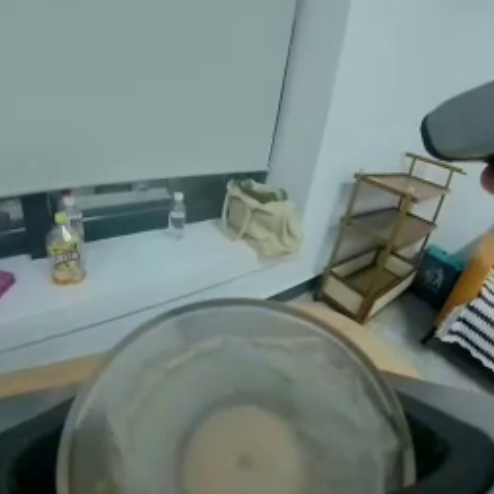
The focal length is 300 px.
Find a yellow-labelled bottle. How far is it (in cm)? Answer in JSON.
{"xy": [65, 247], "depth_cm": 70.5}
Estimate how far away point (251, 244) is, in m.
1.12
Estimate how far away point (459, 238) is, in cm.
154.7
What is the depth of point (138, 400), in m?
0.08
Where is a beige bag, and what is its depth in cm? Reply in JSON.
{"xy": [261, 216], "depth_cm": 105.9}
